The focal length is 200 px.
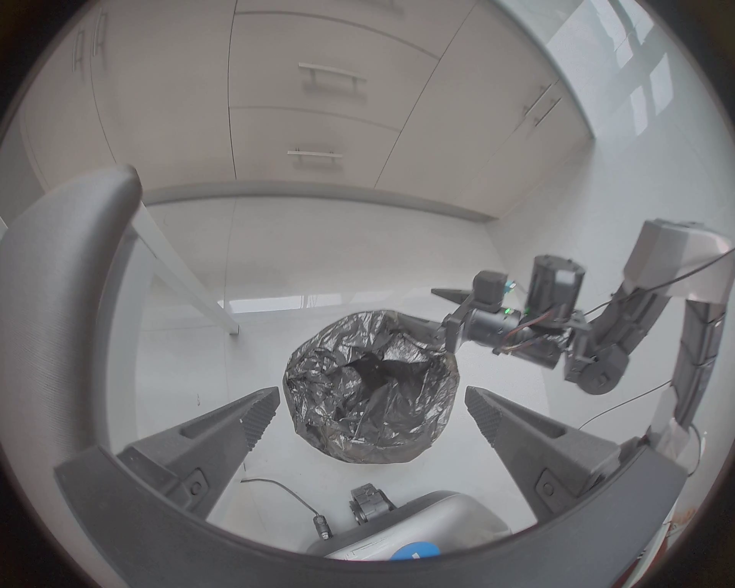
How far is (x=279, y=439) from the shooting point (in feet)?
1.24

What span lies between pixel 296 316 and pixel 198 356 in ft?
0.90

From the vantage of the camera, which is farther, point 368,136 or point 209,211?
point 209,211

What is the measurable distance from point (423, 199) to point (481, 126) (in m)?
0.39

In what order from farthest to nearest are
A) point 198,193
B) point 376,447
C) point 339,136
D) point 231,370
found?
1. point 198,193
2. point 339,136
3. point 231,370
4. point 376,447

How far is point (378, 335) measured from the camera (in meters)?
0.30

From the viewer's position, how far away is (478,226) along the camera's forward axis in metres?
1.04

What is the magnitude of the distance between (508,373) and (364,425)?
0.77 metres

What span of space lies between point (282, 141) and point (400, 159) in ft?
1.16

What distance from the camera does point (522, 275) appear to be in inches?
34.39

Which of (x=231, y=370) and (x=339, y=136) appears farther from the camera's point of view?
(x=339, y=136)

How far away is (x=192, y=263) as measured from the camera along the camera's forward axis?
0.45m

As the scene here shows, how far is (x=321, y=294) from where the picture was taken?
1.832 ft

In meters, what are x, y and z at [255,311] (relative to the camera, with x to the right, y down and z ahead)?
(-0.295, 0.045, 0.477)

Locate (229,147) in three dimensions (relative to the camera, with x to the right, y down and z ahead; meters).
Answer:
(-0.359, -0.385, 0.374)

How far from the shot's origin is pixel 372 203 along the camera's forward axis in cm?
78.0

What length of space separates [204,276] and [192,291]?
0.31m

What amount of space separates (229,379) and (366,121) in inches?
28.79

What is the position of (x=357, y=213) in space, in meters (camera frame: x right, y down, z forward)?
(-0.039, -0.314, 0.728)

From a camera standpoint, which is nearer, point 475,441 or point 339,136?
point 339,136

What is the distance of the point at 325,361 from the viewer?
0.26 m

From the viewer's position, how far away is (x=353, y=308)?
22.85 inches

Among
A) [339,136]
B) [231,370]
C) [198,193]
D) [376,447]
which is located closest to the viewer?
[376,447]
